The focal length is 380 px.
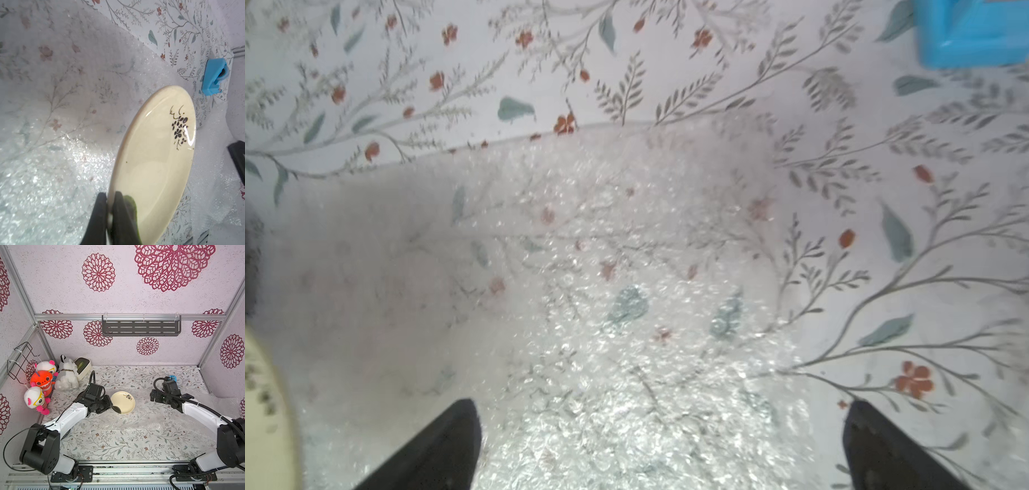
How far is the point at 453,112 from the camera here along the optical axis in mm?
297

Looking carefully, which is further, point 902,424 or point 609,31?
point 609,31

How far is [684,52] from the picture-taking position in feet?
0.789

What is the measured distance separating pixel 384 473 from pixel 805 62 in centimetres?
24.8

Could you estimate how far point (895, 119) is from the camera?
0.193m

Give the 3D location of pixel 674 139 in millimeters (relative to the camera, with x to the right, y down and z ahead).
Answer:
(24, -64, 234)

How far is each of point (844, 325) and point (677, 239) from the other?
0.327ft

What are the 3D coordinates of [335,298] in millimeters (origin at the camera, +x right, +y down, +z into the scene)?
(-228, 36, 306)

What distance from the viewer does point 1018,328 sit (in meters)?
0.166

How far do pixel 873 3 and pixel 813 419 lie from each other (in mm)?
223

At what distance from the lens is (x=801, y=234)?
7.96 inches

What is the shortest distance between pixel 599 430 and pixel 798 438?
10.8 centimetres

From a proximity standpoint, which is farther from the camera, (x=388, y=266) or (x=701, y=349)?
(x=388, y=266)

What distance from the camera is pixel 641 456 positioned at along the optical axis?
0.706 ft

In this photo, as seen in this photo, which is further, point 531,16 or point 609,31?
point 531,16

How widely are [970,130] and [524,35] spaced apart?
0.299 m

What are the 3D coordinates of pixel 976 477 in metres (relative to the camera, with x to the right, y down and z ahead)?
(0.152, 0.096, 0.166)

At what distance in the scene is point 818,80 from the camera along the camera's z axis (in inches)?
8.25

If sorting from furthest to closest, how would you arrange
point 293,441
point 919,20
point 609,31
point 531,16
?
point 531,16 → point 609,31 → point 919,20 → point 293,441

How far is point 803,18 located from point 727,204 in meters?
0.121

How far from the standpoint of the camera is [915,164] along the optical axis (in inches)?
7.39

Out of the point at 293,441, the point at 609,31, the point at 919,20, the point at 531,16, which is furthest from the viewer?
the point at 531,16

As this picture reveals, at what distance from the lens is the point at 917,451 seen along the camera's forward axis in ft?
0.247
